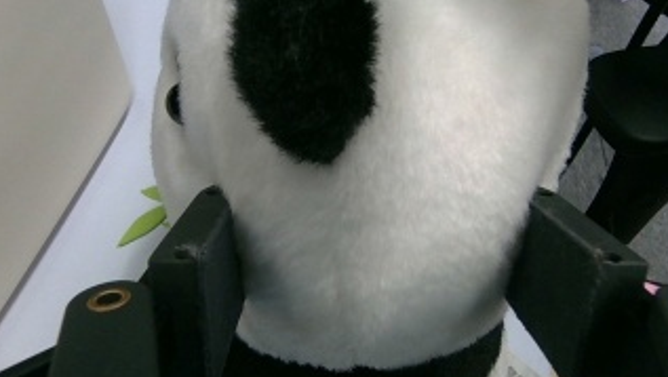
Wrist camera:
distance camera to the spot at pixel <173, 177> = 0.121 meters
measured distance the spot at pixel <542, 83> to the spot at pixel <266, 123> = 0.054 meters
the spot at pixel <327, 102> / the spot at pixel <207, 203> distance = 0.031 meters
